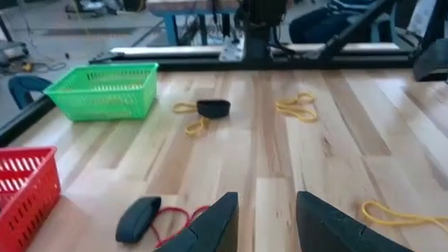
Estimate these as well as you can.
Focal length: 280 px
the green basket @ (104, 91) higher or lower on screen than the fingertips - Higher.
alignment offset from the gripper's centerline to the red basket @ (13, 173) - 10.5 inches to the left, 2.6 inches down.
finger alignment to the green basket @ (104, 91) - 8.7 inches to the left, 0.3 inches up.
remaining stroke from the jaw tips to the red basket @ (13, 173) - 7.2 inches.
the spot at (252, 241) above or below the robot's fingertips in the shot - Below.
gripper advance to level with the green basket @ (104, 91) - 12.7 inches.
